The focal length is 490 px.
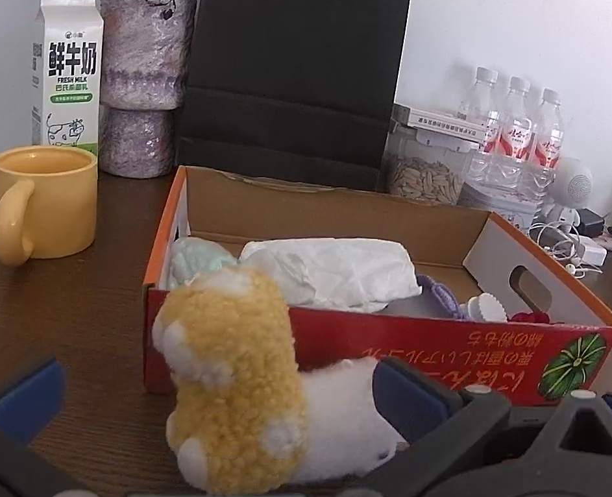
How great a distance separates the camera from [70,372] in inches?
10.05

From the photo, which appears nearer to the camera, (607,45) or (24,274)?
(24,274)

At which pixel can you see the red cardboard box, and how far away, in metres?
(469, 354), 0.275 metres

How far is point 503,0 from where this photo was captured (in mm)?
639

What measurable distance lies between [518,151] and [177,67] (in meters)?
0.51

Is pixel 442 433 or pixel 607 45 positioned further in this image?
pixel 607 45

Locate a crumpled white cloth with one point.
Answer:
(333,273)

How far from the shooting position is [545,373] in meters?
0.30

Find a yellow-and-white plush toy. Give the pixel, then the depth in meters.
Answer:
[248, 380], 0.183 meters

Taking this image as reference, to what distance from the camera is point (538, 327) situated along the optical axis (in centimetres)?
27.6

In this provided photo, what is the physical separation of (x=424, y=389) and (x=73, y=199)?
1.105 feet

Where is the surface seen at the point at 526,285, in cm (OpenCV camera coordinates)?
(20.7, 3.4, 41.8)

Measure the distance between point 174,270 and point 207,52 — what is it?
1.203 feet

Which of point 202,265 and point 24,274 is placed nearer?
point 202,265

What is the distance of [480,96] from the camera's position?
0.68 m

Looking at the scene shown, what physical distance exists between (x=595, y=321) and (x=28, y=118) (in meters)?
0.77

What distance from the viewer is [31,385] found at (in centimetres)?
10.2

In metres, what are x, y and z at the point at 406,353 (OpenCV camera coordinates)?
(0.058, 0.058, 0.266)

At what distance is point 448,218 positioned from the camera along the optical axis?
1.614 ft

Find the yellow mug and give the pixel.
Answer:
(44, 202)

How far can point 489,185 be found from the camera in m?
0.67
